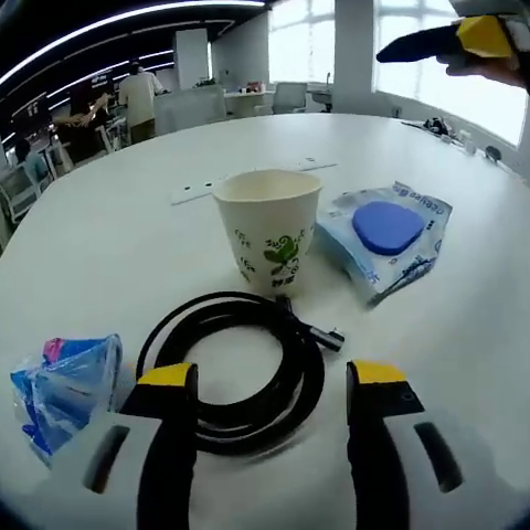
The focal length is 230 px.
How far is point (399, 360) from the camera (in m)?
0.138
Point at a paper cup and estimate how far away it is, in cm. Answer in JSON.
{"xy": [266, 207], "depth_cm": 12.3}
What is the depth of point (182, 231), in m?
0.249
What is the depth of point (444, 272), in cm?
19.7
